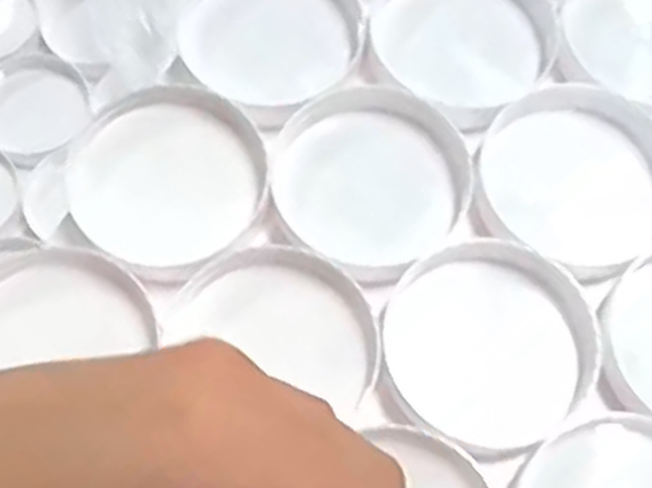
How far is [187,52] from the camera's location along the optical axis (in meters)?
0.387

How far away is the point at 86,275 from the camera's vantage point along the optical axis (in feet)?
1.101

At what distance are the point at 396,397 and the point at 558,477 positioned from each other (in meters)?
0.064

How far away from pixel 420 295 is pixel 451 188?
48mm

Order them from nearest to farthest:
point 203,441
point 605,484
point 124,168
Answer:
point 203,441
point 605,484
point 124,168

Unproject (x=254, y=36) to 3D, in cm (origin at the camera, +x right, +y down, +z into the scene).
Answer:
(-3.1, -8.9, 39.0)

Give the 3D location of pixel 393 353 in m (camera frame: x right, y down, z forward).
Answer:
(0.026, 0.041, 0.336)

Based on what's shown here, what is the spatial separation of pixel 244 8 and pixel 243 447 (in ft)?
0.832

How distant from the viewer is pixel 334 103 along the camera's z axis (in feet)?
1.202

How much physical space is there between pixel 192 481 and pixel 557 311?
0.623 ft

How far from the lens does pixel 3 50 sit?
0.627 m

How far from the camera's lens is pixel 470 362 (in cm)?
33.4

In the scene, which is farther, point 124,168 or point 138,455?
point 124,168

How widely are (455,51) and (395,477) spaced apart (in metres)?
0.240

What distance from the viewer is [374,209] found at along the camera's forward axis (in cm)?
36.0

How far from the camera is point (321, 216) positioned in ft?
1.175

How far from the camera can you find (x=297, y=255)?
33.5 centimetres

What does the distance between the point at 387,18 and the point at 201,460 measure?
26.0 centimetres

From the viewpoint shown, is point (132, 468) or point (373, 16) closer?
point (132, 468)

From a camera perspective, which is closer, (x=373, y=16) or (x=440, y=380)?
(x=440, y=380)

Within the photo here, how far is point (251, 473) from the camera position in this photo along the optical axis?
18.3 centimetres

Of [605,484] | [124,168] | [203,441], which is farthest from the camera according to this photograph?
[124,168]

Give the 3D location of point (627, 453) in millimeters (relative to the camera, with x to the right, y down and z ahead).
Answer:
(106, 74, 314)
